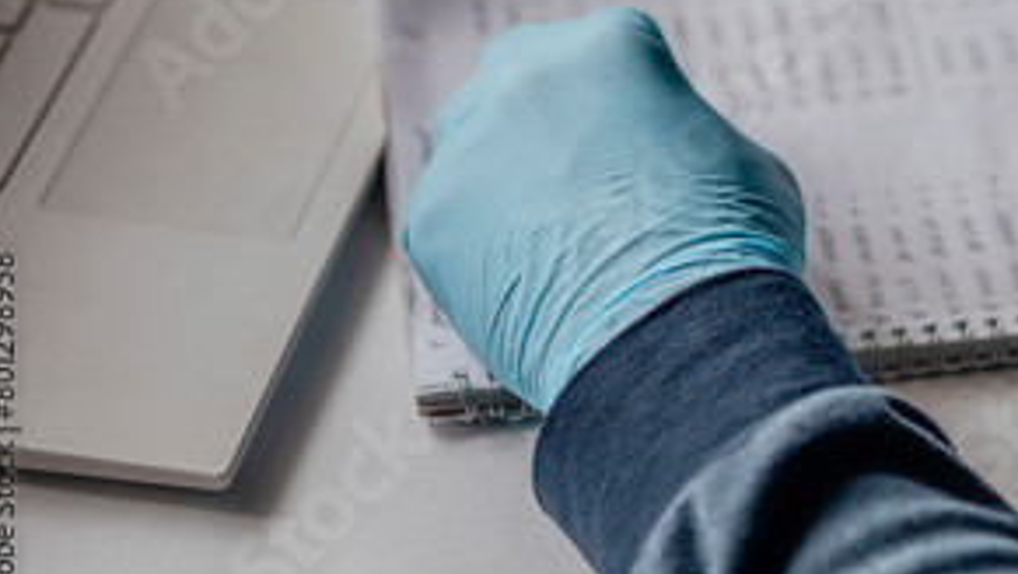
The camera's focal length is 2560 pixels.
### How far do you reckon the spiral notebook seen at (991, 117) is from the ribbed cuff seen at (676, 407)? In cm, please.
About 13.7 cm.

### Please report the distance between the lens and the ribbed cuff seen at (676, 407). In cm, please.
About 58.4 cm.

